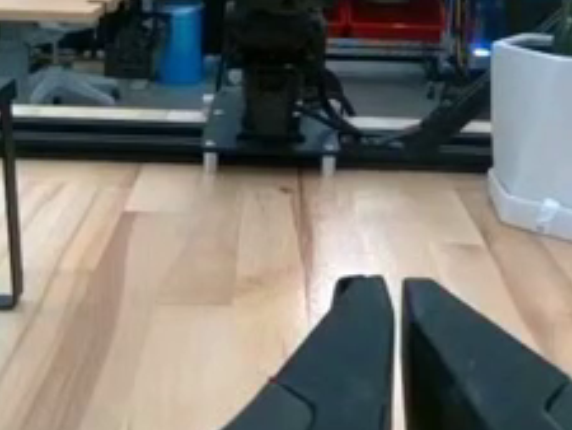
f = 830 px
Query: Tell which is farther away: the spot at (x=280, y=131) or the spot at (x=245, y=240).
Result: The spot at (x=280, y=131) lies farther out.
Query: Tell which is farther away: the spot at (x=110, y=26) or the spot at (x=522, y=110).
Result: The spot at (x=110, y=26) lies farther out.
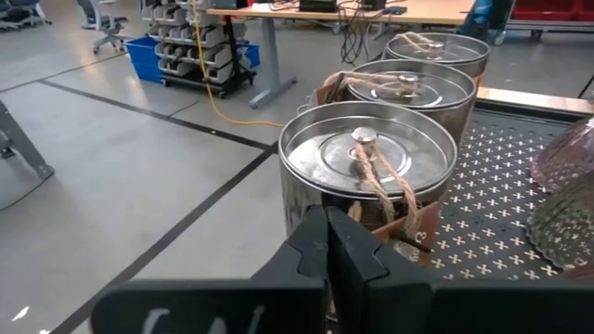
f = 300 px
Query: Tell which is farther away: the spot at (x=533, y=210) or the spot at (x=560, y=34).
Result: The spot at (x=560, y=34) lies farther out.
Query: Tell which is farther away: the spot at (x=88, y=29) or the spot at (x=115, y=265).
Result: The spot at (x=88, y=29) lies farther out.
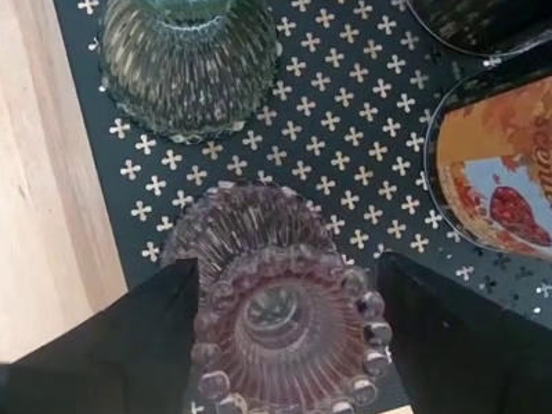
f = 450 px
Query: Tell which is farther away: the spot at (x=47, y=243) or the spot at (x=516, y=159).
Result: The spot at (x=47, y=243) lies farther out.
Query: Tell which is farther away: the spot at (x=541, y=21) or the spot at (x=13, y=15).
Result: The spot at (x=13, y=15) lies farther out.
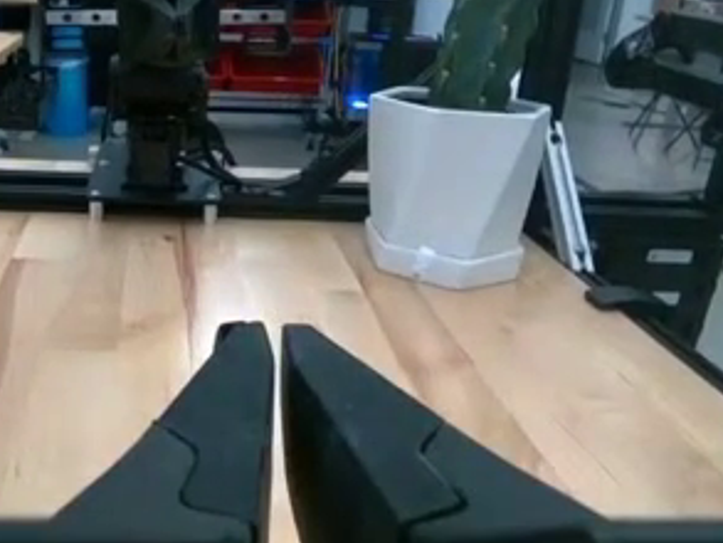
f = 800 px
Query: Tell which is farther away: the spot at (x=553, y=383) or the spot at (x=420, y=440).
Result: The spot at (x=553, y=383) lies farther out.
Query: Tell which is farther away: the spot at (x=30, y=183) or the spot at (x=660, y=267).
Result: The spot at (x=660, y=267) lies farther out.
